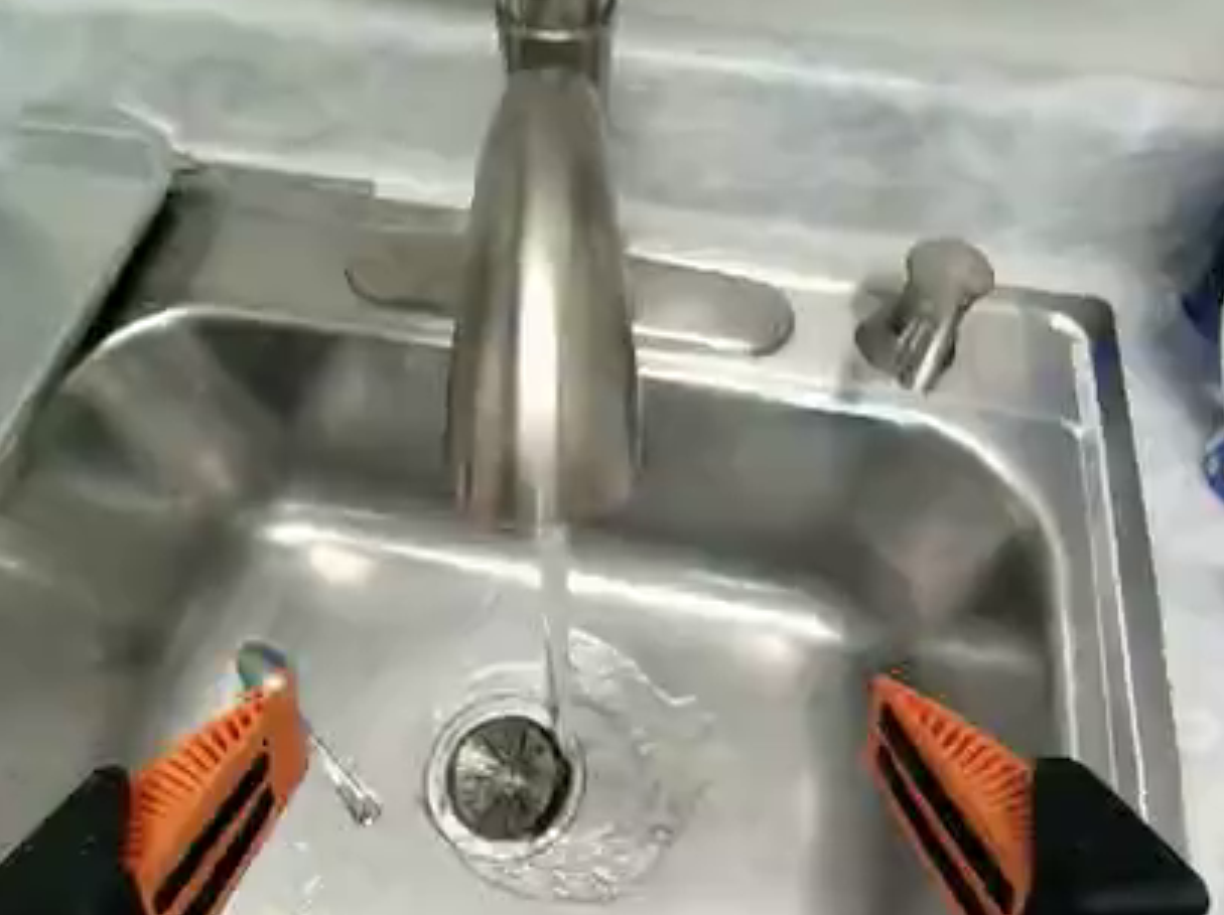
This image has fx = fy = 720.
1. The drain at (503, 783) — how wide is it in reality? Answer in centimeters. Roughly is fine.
10 centimeters
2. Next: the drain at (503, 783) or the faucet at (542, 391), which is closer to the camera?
the faucet
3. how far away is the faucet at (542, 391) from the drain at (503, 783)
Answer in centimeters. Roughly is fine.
42 centimeters
